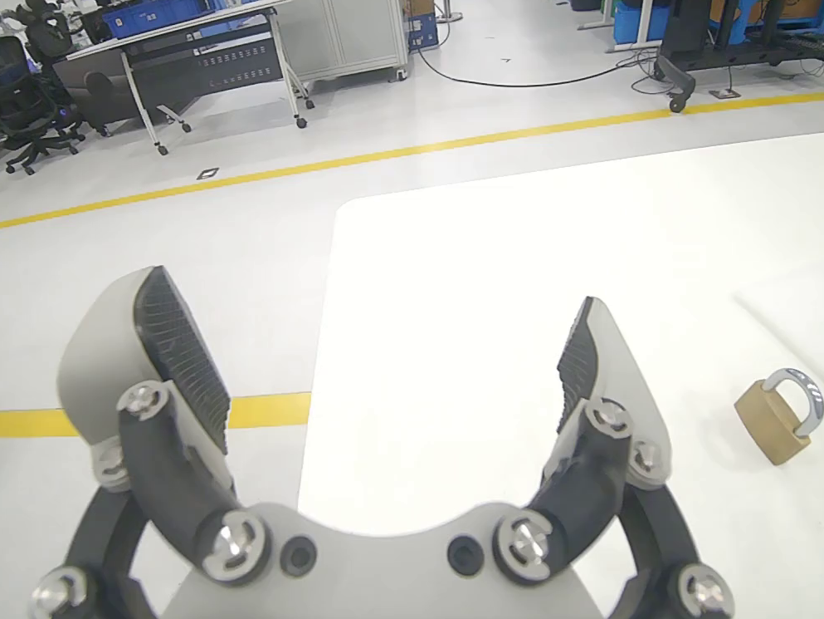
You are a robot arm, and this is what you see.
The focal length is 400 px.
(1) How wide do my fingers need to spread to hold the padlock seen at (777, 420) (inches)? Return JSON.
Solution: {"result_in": 2.0}
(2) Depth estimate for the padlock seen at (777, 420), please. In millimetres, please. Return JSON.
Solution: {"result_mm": 234}
